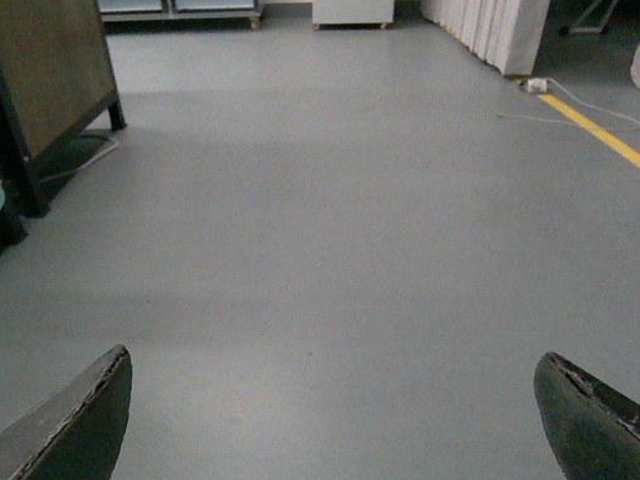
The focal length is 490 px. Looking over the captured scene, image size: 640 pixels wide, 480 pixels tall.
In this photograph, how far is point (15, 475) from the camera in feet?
0.202

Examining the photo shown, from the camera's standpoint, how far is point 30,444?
0.067 m

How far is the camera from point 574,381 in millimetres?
89

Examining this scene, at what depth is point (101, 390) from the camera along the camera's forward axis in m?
0.080

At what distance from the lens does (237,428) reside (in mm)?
702

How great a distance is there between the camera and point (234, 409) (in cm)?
73.0

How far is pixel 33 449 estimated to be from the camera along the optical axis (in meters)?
0.066
